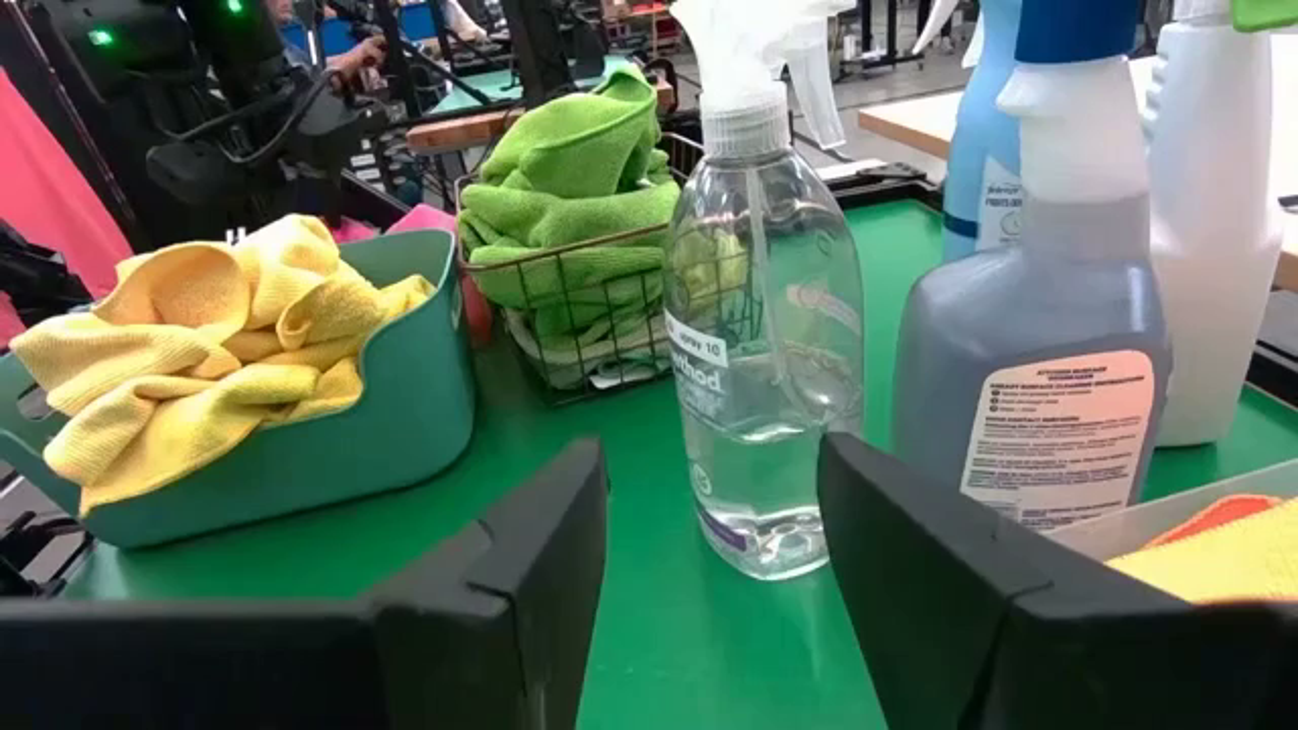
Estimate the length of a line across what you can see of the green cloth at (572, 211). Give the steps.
True size: about 15.5 cm
Edges: (541, 107), (608, 333)
Size in pixels = sqrt((608 - 541)^2 + (333 - 107)^2) = 236 px
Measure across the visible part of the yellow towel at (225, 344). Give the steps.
True size: about 10.7 cm
Edges: (183, 246), (261, 425)
Size in pixels = sqrt((261 - 183)^2 + (425 - 246)^2) = 195 px
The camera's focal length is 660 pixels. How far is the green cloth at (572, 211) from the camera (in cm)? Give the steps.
Depth = focal length * true size / size in pixels = 660 * 15.5 / 236 = 43.3 cm
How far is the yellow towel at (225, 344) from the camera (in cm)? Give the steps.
Depth = focal length * true size / size in pixels = 660 * 10.7 / 195 = 36.2 cm
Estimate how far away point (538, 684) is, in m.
0.066
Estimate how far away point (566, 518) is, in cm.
7.6
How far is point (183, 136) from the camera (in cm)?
47.5
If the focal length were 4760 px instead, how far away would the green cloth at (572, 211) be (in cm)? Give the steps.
Depth = focal length * true size / size in pixels = 4760 * 15.5 / 236 = 312.6 cm
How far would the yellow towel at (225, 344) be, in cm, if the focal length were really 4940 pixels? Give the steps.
Depth = focal length * true size / size in pixels = 4940 * 10.7 / 195 = 271.1 cm
